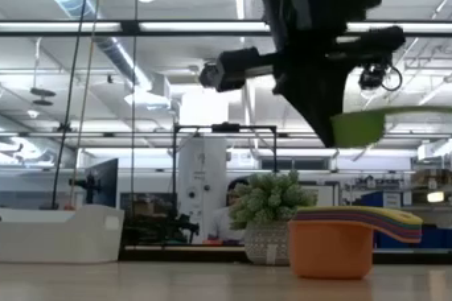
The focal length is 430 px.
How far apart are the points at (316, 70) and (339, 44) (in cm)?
4.1
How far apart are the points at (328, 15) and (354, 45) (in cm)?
8.6
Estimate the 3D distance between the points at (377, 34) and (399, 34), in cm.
2.3
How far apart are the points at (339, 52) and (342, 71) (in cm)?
2.7
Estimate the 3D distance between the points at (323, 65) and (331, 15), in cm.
7.9
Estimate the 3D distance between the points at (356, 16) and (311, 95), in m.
0.077
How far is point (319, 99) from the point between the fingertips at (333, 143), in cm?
4.3
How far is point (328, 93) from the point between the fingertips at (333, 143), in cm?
4.7
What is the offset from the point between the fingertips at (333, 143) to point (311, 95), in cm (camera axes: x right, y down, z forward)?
-2.3, -4.1, -1.5
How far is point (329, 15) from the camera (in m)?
0.329
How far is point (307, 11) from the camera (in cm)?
33.6
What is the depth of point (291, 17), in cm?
36.0
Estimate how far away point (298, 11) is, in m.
0.350
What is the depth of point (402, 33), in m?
0.396
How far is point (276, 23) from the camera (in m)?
0.391
